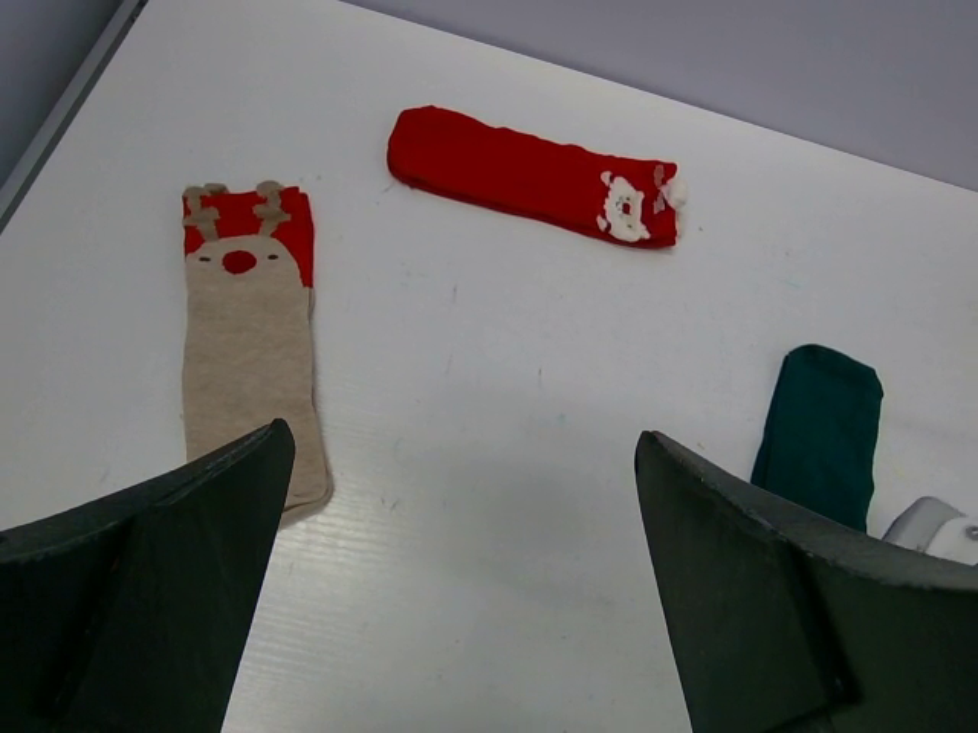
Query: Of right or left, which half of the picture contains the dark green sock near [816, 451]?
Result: right
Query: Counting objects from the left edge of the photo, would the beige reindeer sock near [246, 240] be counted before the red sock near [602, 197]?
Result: yes
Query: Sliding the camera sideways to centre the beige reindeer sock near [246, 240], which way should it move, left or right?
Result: left
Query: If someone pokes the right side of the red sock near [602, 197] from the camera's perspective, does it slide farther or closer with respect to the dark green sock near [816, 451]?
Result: farther
